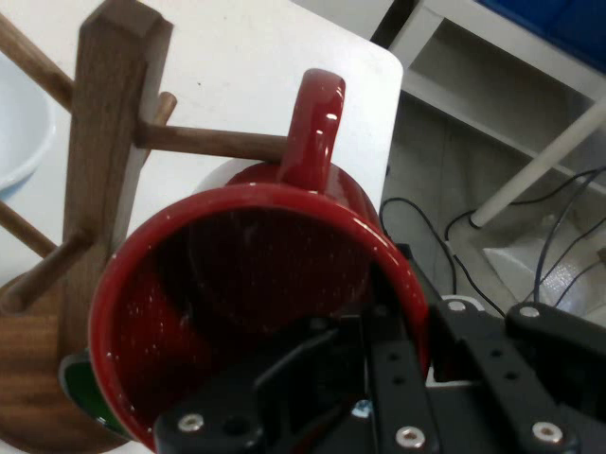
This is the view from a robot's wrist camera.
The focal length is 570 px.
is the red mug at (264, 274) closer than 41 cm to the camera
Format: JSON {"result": true}
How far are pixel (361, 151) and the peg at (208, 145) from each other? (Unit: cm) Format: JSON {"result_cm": 43.3}
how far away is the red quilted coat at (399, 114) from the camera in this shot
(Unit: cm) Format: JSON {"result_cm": null}
